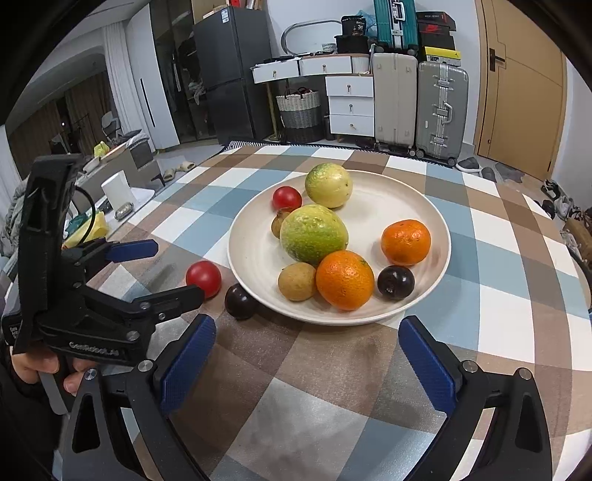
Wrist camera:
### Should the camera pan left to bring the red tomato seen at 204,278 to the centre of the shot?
yes

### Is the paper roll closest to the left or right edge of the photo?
left

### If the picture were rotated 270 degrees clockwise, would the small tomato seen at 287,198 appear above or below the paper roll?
above

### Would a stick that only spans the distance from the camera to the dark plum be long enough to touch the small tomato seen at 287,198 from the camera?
no

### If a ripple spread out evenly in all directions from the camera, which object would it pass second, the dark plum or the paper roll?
the paper roll

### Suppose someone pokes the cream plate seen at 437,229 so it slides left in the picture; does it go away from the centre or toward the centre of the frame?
toward the centre

